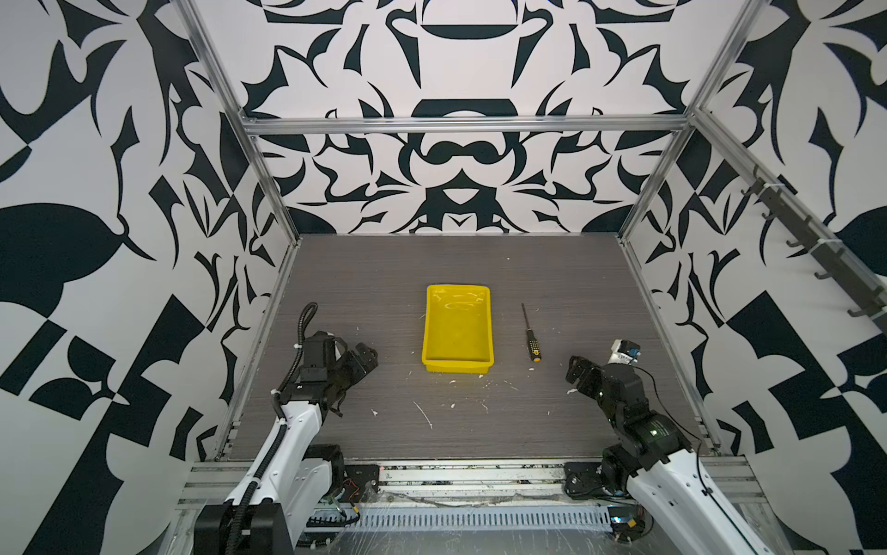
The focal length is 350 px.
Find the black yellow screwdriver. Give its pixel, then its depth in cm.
(534, 348), 93.4 cm
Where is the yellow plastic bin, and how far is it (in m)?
(457, 316), 1.021 m
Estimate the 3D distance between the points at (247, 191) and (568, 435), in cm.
110.3
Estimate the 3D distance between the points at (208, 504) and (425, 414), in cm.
49.7
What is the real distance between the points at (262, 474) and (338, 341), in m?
0.28
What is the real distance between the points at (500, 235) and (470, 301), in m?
0.33
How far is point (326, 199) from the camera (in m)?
1.17
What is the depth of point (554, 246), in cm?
126.4
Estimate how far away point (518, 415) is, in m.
0.85
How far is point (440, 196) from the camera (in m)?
1.16
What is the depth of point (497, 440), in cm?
81.8
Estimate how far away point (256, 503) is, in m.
0.42
